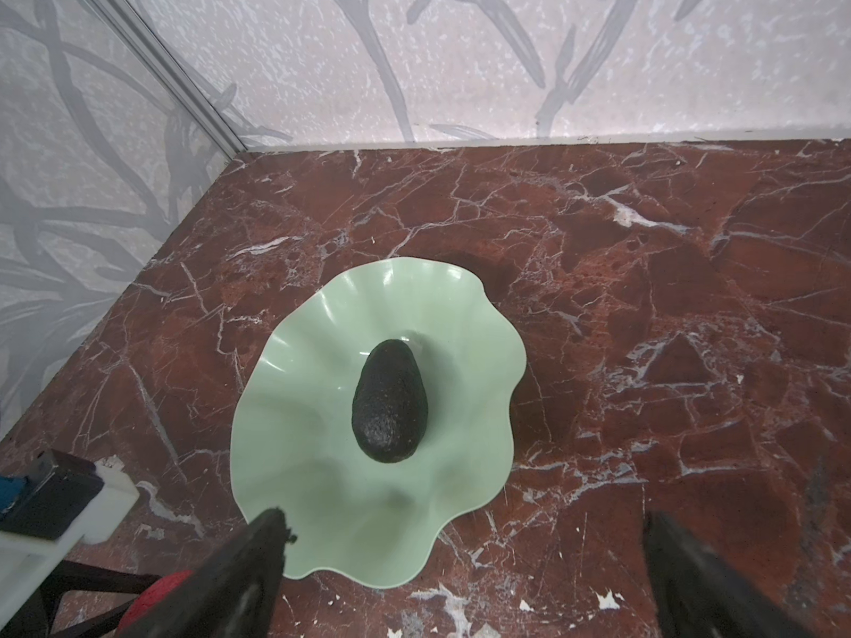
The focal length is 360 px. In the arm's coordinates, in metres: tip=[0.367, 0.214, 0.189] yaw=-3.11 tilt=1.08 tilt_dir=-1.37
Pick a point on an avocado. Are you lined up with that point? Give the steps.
Avocado: pixel (389, 402)
Spot straight below the gripper: (537, 556)
Error right in the image ≈ -0.088 m
Error up in the image ≈ 0.089 m
Image right, in the arm's axes = (cos(yaw), sin(yaw)) = (cos(-3.11), sin(-3.11)) = (-1.000, -0.032)
Image up, in the arm's axes = (-sin(yaw), cos(yaw)) = (0.032, -1.000)
Move = error right × image right + error up × image up = -0.088 × (-1.000, -0.032) + 0.089 × (0.032, -1.000) = (0.091, -0.086) m
Goal = tip + move = (0.367, 0.214) + (0.091, -0.086) = (0.458, 0.128) m
Length of the move = √(0.091² + (-0.086)²) = 0.125 m
Lined up (within 0.02 m)? 0.125 ≥ 0.02, so no
